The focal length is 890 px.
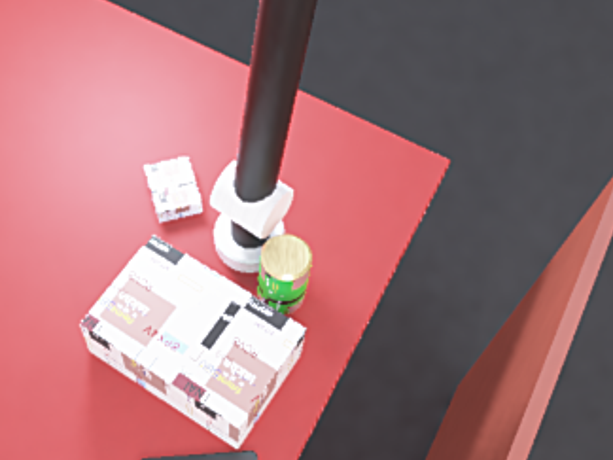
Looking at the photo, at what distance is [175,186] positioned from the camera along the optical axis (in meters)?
1.27

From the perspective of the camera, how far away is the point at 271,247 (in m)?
1.13

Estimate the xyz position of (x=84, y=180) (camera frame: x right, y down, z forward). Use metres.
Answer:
(-0.327, -0.072, 1.295)

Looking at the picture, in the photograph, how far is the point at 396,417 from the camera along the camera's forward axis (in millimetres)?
2003

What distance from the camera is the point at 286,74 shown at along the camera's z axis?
3.058 feet

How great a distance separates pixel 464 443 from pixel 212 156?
0.61 m

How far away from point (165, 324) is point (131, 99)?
0.43 metres

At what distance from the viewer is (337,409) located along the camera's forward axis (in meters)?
2.00

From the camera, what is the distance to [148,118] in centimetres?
135.6

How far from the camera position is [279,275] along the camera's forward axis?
3.663ft

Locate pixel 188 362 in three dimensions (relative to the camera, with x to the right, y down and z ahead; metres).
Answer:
(-0.144, 0.161, 1.077)

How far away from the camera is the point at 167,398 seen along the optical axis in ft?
3.71

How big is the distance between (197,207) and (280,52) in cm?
41.7
